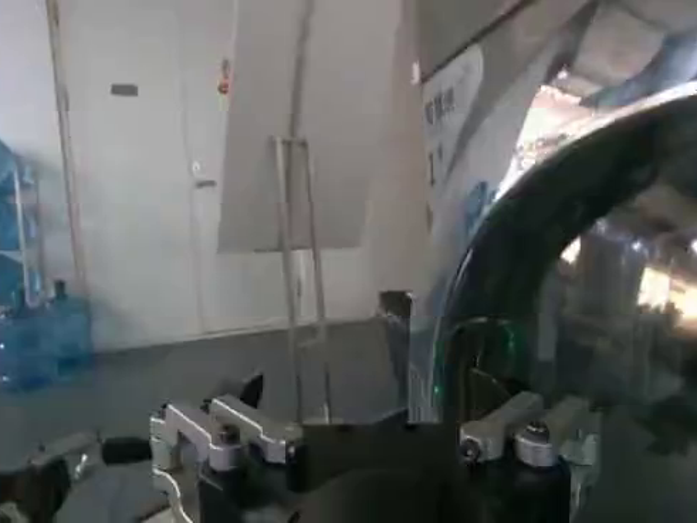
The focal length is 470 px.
Pixel 161,220 lies at roughly 10 feet from the camera.
Pixel 145,166 sits 10 feet from the camera.
The depth of pixel 379,215 is 11 feet.
From the viewpoint of this photo, pixel 264,270 is 10 feet away.
Depth comparison of pixel 261,201 and pixel 4,381: the farther is pixel 4,381.
From the lens, pixel 295,198 is about 5 feet away.
